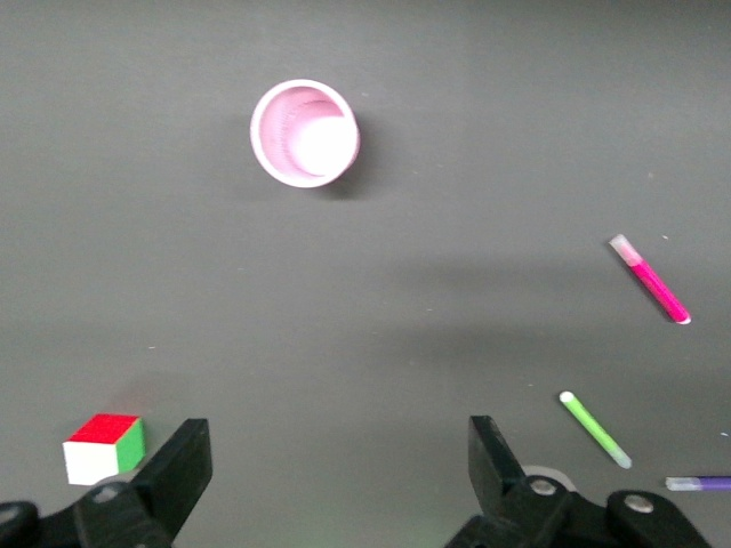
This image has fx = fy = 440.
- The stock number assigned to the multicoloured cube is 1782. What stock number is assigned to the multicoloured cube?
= The multicoloured cube is assigned stock number 1782.
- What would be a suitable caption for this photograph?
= Robot gripper above scattered tabletop objects
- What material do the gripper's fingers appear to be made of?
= They appear to be made of black plastic.
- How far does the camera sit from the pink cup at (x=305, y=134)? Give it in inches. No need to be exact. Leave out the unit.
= 18
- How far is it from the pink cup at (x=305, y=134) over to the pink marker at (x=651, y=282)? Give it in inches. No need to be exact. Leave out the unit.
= 16
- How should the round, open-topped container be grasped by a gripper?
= It should be gripped gently by its rim or sides so that it is not crushed or tipped over.
